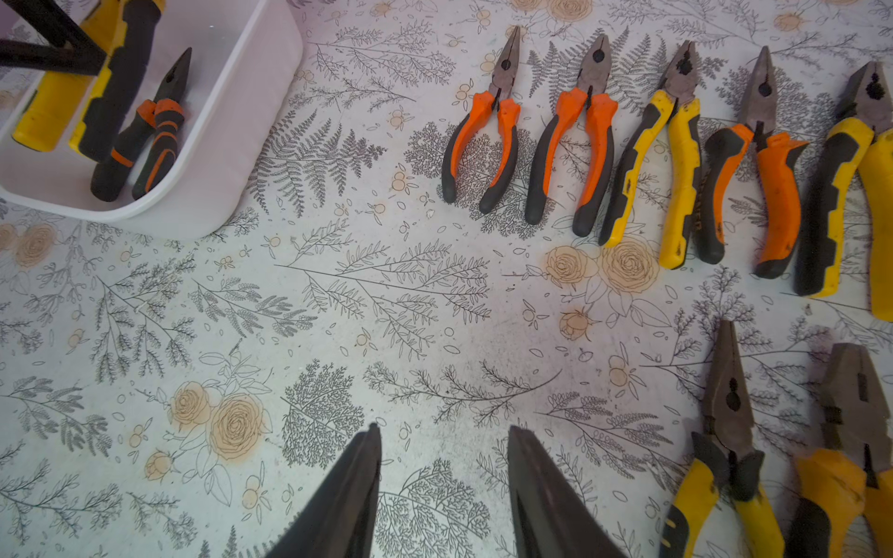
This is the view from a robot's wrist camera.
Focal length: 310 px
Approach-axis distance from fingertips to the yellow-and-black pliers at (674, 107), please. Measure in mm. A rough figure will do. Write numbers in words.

two hundred millimetres

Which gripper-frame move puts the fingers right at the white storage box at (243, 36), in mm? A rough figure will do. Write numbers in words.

left: one hundred forty-six millimetres, then up: one hundred thirty millimetres, then forward: two hundred fourteen millimetres

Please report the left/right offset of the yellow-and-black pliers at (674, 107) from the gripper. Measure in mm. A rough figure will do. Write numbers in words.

right: one hundred seventy-four millimetres

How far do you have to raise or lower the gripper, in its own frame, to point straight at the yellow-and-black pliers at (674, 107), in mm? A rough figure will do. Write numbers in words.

up: eighty-seven millimetres

